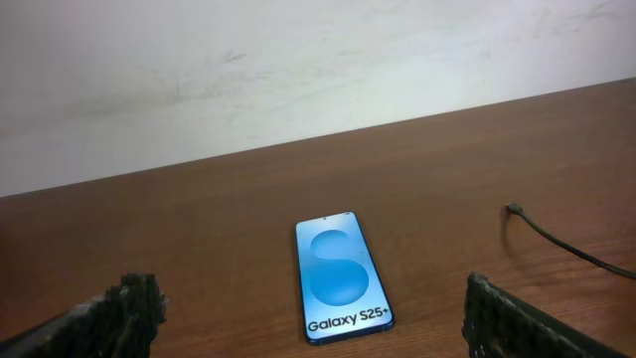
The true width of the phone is 0.073m.
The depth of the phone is 0.274m.
